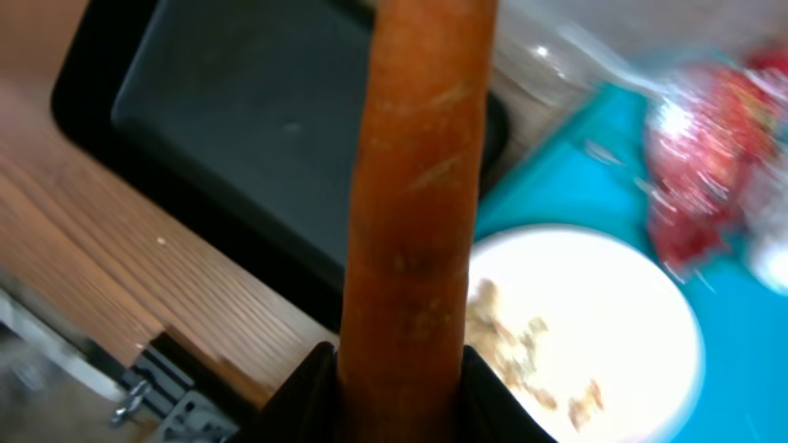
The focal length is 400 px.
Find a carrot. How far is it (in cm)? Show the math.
Location: (422, 124)
Endpoints: (351, 213), (472, 225)
Apparent size = sqrt((472 - 351)^2 + (225 - 213)^2) = 122 px
Real size: about 2.4 cm
Depth = focal length * real size / apparent size = 400 * 2.4 / 122 = 7.9 cm
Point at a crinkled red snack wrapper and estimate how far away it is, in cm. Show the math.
Location: (709, 143)
Endpoints: (711, 65), (711, 251)
Apparent size = 251 - 65 = 186 px
Real size: about 11.2 cm
Depth = focal length * real size / apparent size = 400 * 11.2 / 186 = 24.1 cm
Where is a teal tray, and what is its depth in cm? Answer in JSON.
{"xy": [570, 190], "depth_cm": 26.6}
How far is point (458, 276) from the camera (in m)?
0.079
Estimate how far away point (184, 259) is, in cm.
31.9
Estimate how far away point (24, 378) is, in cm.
36.1
